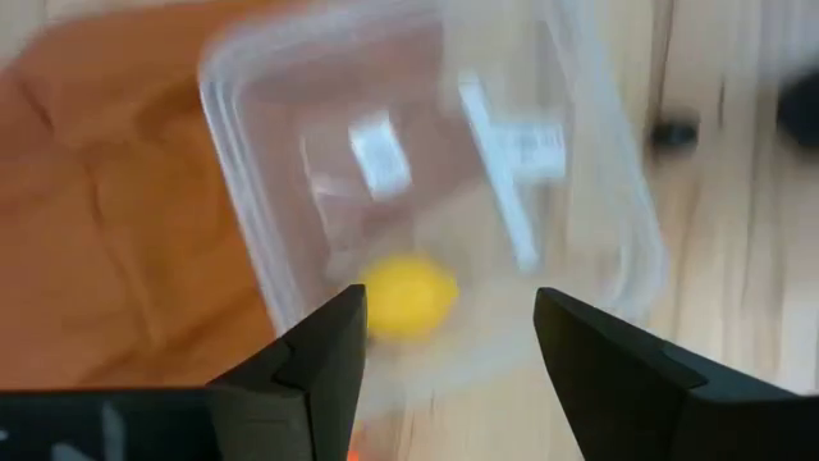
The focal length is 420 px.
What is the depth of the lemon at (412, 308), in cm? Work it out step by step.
Actual span: about 4.4 cm
Edge pixels: (404, 254), (418, 341)
Span in the image = sqrt((418 - 404)^2 + (341 - 254)^2) = 88 px
Distance from the camera = focal length * actual span / span in the image = 420 * 4.4 / 88 = 21.0 cm
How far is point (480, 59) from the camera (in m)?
0.251
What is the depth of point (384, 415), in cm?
24.1
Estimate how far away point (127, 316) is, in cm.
21.9
